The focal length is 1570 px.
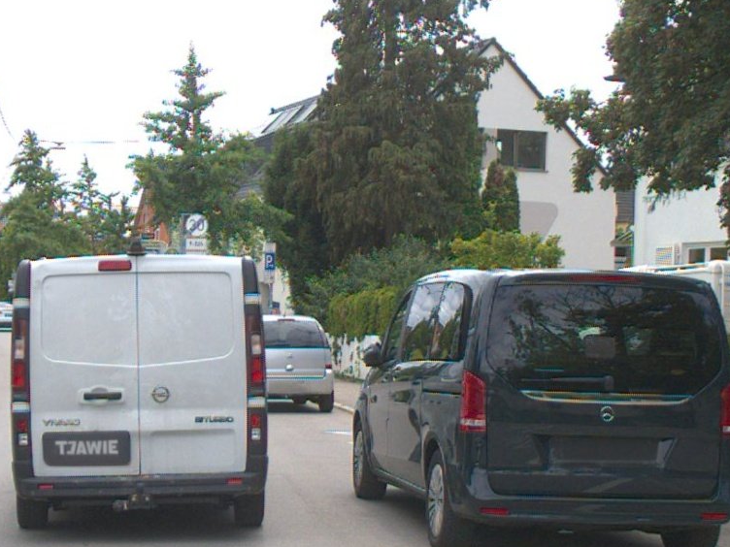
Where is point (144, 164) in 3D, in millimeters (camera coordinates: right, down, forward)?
(-5755, -2735, 40686)

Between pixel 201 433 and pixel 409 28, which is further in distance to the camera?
pixel 409 28

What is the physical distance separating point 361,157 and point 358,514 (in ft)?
109

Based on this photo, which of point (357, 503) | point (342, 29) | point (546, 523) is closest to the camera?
point (546, 523)

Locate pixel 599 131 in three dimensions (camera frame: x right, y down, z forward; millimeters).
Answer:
(2619, -1523, 18026)

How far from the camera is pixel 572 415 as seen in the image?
32.9 feet

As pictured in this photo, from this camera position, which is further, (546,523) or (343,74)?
(343,74)

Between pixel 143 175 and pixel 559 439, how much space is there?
32.8 metres

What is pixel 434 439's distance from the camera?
10712 millimetres

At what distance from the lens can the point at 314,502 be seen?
1314 cm

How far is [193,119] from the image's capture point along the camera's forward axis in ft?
141

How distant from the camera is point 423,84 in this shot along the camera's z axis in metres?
45.6

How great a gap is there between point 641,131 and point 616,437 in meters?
8.96

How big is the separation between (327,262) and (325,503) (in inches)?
1367

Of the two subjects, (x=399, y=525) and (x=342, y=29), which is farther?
(x=342, y=29)

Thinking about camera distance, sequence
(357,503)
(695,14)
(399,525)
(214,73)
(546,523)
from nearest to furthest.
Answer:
(546,523), (399,525), (357,503), (695,14), (214,73)

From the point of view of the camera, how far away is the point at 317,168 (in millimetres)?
46453

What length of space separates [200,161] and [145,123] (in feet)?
5.95

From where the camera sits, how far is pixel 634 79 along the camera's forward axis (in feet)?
57.5

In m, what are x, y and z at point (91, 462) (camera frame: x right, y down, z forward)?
(-1.85, 1.22, 10.48)

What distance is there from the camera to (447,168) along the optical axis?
4589cm

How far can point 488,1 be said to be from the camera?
46776 mm

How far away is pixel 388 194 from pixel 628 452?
112 feet
